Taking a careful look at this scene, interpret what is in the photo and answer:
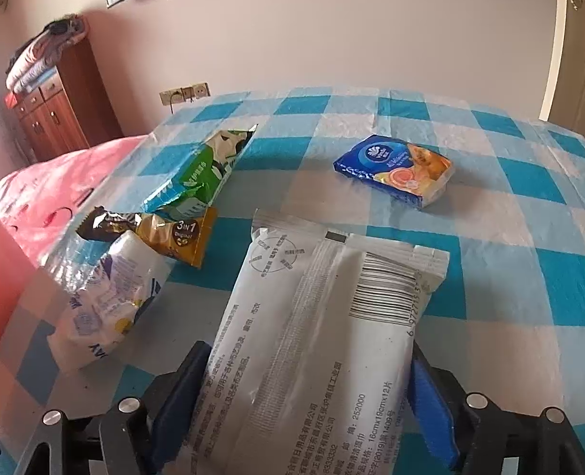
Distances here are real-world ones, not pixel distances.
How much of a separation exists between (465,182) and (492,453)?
19.4 cm

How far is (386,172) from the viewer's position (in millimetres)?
184

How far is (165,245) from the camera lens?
15.4 cm

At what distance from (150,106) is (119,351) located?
6.138ft

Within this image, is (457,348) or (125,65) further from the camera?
(125,65)

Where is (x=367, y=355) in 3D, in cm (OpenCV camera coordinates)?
(2.6, 4.0, 9.3)

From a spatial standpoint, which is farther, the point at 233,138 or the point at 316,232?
the point at 233,138

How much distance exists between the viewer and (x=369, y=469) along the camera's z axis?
2.72 inches

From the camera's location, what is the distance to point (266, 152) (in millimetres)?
251

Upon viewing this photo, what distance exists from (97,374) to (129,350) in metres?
0.028

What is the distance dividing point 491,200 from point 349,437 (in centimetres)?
18.4

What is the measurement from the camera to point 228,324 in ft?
0.342

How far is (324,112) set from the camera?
0.971ft

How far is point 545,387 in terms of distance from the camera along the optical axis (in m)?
0.087

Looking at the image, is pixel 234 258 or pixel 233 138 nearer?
pixel 234 258

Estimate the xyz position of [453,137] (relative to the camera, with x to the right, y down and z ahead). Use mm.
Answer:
(149, -99, 239)

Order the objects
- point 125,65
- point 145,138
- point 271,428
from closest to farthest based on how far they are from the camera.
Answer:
point 271,428 → point 145,138 → point 125,65

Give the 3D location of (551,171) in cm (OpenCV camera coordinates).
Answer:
(24.1, -7.2, 19.4)

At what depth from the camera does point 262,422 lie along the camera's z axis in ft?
0.263

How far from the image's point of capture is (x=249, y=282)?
0.382 feet

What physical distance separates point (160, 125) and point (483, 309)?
0.410 meters

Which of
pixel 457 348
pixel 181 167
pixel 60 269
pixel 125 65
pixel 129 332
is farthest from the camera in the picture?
pixel 125 65

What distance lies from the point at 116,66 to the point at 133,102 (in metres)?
0.291
